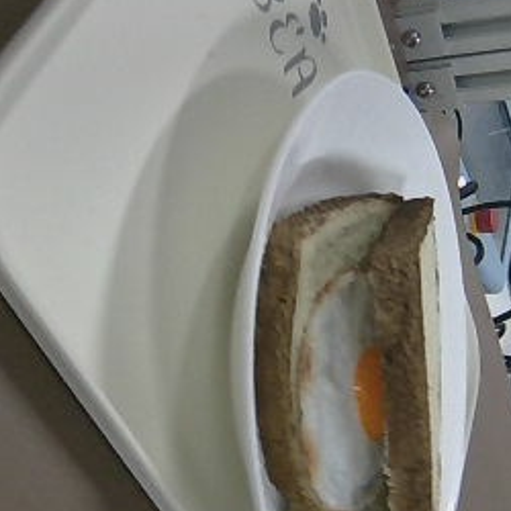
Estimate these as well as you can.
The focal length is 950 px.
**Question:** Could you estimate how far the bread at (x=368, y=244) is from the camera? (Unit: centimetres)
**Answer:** Roughly 35.0 centimetres from the viewpoint.

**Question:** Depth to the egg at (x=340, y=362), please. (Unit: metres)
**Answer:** Roughly 0.343 metres from the viewpoint.

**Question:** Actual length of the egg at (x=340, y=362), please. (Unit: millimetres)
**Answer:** That's around 87 millimetres.

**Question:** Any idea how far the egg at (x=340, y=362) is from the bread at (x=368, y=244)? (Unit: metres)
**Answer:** That's roughly 0.045 metres.

